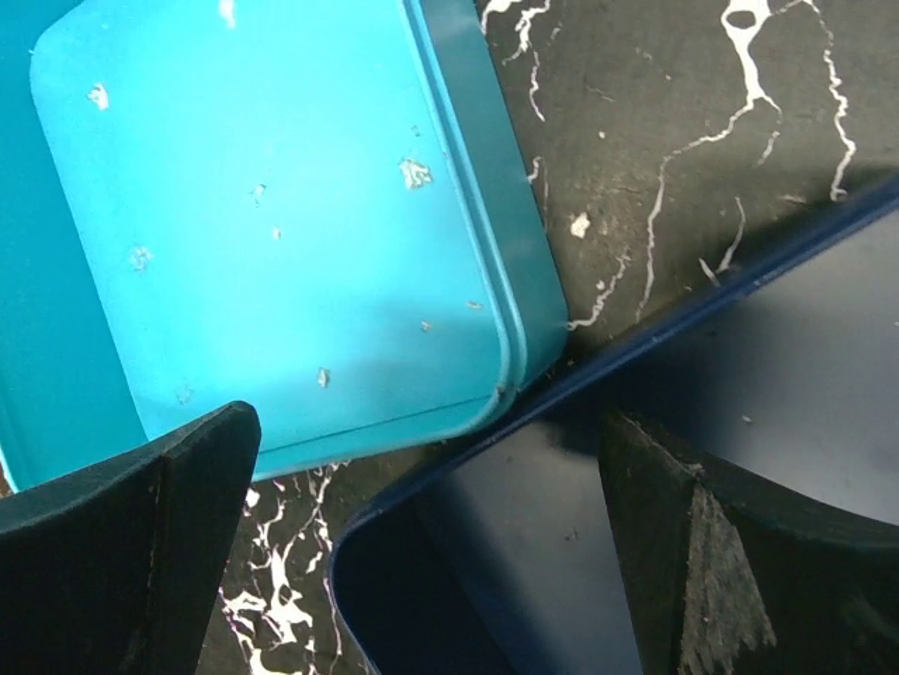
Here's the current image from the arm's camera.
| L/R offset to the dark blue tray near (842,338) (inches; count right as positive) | 4.3 |
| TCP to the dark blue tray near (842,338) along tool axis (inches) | 0.7 |
